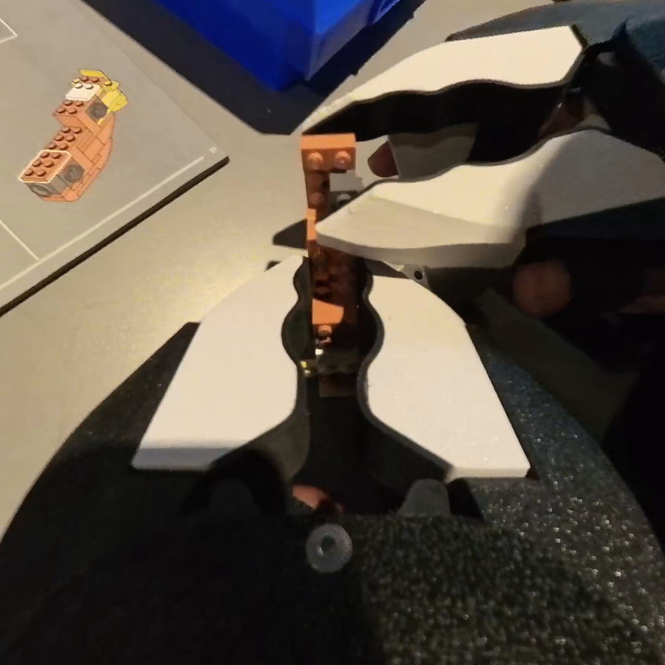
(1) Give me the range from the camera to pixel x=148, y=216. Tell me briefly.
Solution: Roughly 16.6 centimeters from the viewpoint.
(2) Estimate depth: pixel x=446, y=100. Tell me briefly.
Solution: Its depth is about 11.2 centimeters.
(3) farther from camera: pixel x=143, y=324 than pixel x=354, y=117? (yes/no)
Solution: Yes.
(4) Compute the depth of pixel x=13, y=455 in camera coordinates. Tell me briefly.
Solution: Pixel x=13, y=455 sits about 13.8 centimeters away.
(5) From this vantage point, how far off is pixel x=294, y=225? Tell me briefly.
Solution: It's 18.3 centimeters away.
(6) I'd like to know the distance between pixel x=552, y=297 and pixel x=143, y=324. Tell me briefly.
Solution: Straight line: 15.1 centimeters.
